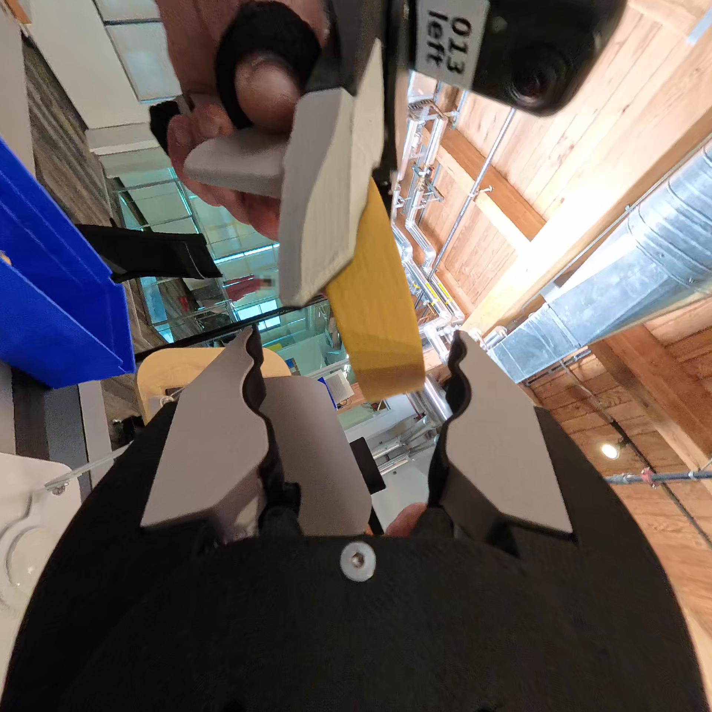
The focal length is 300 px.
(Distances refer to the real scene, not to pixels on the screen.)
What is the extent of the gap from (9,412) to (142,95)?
5369mm

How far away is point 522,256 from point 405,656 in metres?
2.461

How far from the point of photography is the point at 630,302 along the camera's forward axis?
135.1 cm

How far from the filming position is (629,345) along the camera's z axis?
1971mm

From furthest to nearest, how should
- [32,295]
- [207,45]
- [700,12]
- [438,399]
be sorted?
[438,399] → [700,12] → [32,295] → [207,45]

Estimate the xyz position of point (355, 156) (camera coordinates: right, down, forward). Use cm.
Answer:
(0.0, -5.5, 8.3)

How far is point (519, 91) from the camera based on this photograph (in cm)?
13.8

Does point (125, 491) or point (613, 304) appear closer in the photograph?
point (125, 491)

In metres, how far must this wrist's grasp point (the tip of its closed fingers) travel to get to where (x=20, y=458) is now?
0.439

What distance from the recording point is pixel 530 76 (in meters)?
0.130

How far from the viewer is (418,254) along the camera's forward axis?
3724 millimetres

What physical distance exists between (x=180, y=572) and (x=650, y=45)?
279.5 centimetres

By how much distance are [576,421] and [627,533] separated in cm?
346.1

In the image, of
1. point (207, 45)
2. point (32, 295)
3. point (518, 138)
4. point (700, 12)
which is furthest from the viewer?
point (518, 138)

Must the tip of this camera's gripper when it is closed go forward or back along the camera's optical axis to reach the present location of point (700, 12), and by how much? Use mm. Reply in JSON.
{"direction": "forward", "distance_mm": 1092}

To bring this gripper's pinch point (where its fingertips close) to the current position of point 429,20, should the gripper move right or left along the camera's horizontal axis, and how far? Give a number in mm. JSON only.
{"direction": "right", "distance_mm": 32}

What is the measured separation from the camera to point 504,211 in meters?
2.415

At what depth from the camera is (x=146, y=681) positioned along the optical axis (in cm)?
3.8

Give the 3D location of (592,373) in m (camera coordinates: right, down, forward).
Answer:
(1.985, 0.148, 2.505)

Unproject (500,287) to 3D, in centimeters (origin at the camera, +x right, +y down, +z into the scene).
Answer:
(113.9, -53.8, 236.1)

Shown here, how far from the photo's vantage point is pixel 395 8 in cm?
10.4

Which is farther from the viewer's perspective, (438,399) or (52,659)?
(438,399)

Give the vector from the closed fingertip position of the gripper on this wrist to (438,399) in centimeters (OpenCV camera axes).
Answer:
(87.6, 47.6, 303.5)

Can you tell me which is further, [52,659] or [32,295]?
[32,295]

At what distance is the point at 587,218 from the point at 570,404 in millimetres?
1832

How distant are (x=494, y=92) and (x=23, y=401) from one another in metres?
0.567

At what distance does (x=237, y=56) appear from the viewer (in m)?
0.092
